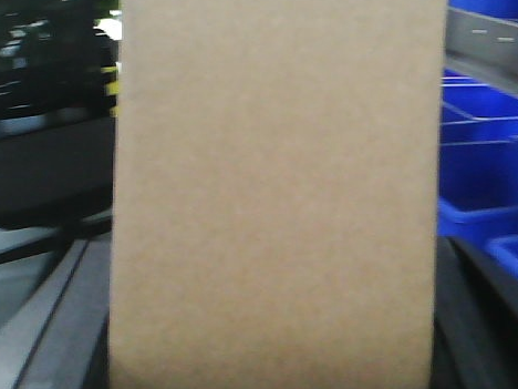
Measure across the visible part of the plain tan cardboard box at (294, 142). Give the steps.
Actual size ≈ 4.7 cm
Endpoints: (117, 139), (437, 146)
Apparent size = sqrt((437 - 117)^2 + (146 - 139)^2) = 320 px
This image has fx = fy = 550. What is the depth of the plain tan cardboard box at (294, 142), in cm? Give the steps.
Distance = focal length * actual size / apparent size = 550 * 4.7 / 320 = 8.1 cm
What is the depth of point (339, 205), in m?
0.084
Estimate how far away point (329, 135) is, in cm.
8.3
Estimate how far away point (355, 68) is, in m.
0.081
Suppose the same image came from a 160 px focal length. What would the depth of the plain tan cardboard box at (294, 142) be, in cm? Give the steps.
Distance = focal length * actual size / apparent size = 160 * 4.7 / 320 = 2.4 cm
